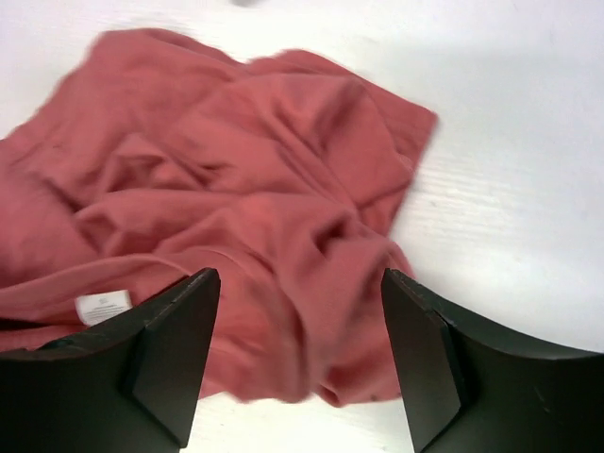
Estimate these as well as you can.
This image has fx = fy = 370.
What's the camera depth reading for the spot at (164,189) in inches? Just the number. 9.1
Depth comparison between the spot at (382,356) and the spot at (511,356): which is farther? spot at (382,356)
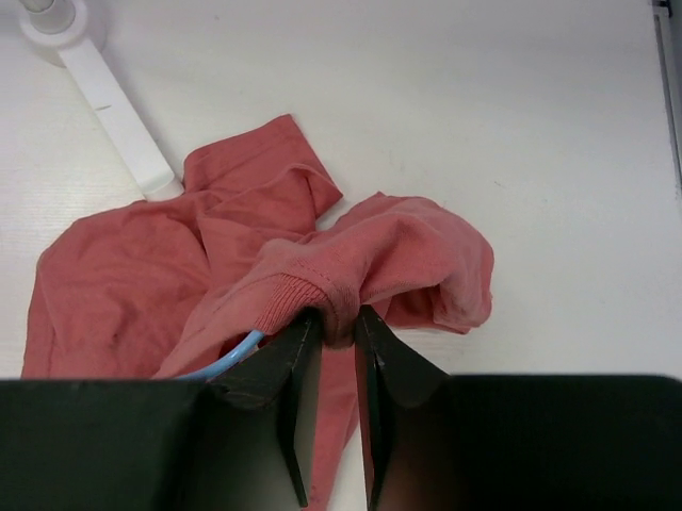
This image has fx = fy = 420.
What's the camera depth reading for the spot at (188,135) in inches? Just the number. 14.2
Depth comparison between the spot at (119,96) and the spot at (324,319): which is farther? spot at (119,96)
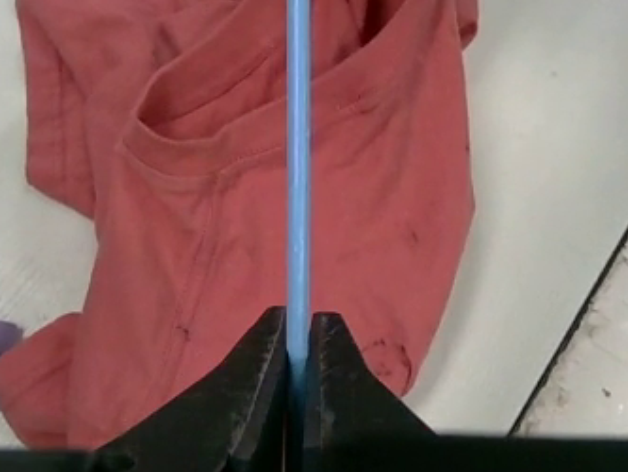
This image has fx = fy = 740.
What's the camera depth reading for the spot at (627,101) in inches? Just the number. 19.5
Depth comparison between the spot at (536,374) and the spot at (155,272): which is farther? spot at (536,374)
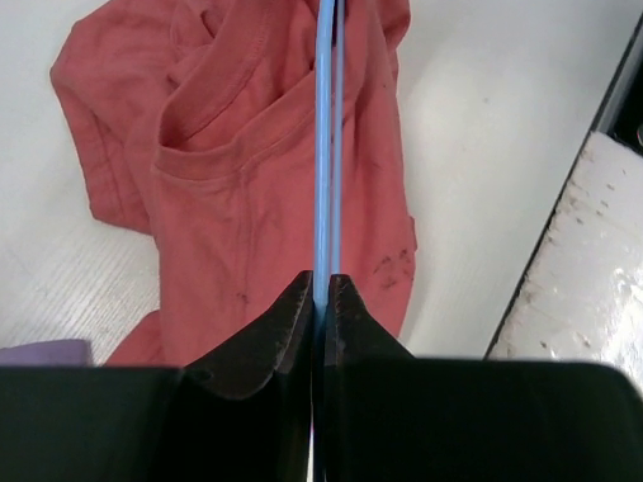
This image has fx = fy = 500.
What's the camera depth reading for the spot at (610,26) in inches? Just the number. 18.2
Depth comparison between the spot at (270,46) and the spot at (214,12): which is farther? spot at (214,12)
